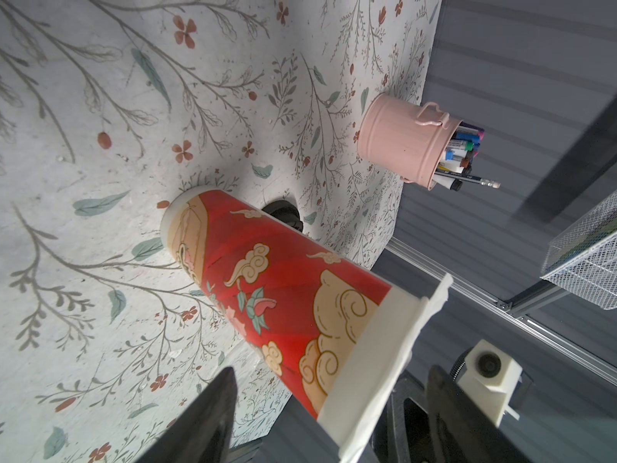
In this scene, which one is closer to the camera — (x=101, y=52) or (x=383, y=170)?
(x=101, y=52)

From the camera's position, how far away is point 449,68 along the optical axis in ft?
1.452

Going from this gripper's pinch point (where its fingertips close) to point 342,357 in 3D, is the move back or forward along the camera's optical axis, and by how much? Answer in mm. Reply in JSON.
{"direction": "forward", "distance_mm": 21}

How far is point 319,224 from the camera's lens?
391 millimetres

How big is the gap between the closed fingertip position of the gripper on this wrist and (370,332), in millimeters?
30

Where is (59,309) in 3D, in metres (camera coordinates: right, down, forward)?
(-0.144, 0.042, 0.163)

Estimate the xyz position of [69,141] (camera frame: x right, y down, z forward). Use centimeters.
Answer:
(-11.2, -4.0, 13.2)

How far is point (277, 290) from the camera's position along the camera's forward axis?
0.138m

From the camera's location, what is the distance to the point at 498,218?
58.5cm

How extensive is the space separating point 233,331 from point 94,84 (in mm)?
273

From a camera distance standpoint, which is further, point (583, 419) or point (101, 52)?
point (583, 419)

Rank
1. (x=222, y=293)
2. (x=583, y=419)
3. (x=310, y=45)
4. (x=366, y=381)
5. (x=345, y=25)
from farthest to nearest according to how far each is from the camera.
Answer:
(x=583, y=419), (x=345, y=25), (x=310, y=45), (x=222, y=293), (x=366, y=381)

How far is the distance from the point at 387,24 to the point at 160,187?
0.971 ft

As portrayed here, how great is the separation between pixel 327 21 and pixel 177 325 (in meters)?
0.285

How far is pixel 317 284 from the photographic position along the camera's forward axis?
135 mm

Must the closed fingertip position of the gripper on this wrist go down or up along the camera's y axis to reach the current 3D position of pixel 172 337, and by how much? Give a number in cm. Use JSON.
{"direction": "down", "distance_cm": 4.1}

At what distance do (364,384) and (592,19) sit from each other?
48.9 cm

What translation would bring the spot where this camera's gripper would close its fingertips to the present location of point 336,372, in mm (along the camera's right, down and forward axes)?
(5, 8, 20)

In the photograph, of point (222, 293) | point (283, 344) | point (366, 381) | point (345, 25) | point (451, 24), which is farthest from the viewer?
point (451, 24)

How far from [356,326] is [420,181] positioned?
0.279 metres

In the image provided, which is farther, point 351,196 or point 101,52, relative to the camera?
point 351,196

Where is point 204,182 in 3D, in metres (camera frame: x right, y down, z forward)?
(-0.076, -0.034, 0.201)

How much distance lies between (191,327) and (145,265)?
0.321ft

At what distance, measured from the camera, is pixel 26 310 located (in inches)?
5.93

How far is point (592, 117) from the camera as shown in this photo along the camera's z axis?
0.355 m

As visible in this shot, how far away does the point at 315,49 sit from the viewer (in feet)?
0.739

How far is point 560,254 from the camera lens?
0.436 metres
